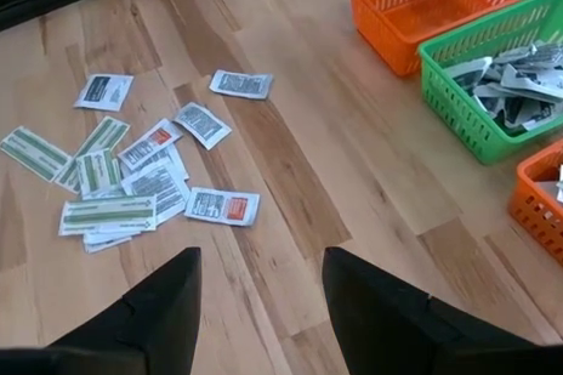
fingertips to the single white packet at (242, 83) - 32.8 centimetres.
